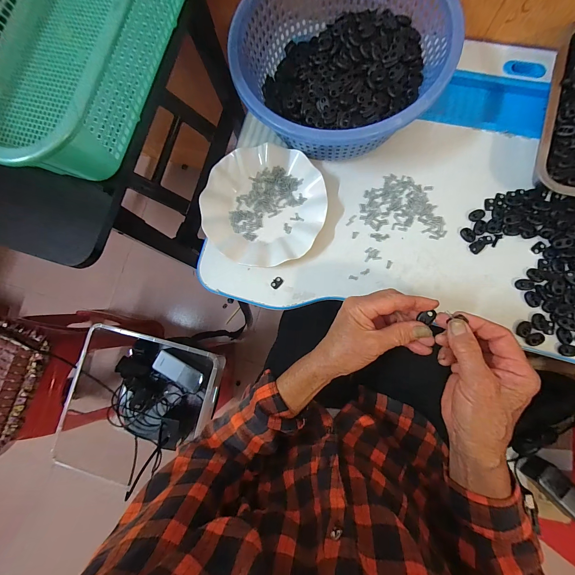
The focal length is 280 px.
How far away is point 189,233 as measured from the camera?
58.5cm

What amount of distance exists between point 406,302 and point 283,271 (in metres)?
0.181

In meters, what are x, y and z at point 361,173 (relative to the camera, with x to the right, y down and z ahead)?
(0.111, -0.172, 0.418)

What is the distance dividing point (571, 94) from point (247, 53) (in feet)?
1.380

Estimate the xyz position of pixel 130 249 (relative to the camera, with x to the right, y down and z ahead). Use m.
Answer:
(-0.681, -0.166, 1.210)

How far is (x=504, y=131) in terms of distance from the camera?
409 mm

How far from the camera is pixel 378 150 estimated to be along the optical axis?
0.420m

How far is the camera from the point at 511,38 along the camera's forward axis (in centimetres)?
41.6

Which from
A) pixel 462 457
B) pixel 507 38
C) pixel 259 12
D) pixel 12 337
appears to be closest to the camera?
pixel 462 457

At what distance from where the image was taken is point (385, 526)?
0.262m

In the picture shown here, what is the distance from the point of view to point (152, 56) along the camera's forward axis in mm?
338

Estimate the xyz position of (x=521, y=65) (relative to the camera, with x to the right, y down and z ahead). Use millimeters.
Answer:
(351, -333, 417)

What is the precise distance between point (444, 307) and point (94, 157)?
0.459 meters

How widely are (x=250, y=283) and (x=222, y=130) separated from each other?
39.3cm

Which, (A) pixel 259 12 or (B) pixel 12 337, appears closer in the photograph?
(A) pixel 259 12

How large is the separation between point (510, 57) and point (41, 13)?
2.271 ft

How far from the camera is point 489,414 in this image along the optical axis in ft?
0.801

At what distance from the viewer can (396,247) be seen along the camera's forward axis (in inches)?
15.65

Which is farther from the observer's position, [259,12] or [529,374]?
[259,12]

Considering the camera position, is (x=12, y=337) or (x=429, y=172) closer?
(x=429, y=172)

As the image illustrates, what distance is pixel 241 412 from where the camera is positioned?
0.351 metres

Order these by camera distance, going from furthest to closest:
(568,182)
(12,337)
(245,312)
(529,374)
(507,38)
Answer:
(245,312)
(12,337)
(507,38)
(568,182)
(529,374)

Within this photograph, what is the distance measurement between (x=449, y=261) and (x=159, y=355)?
651 millimetres
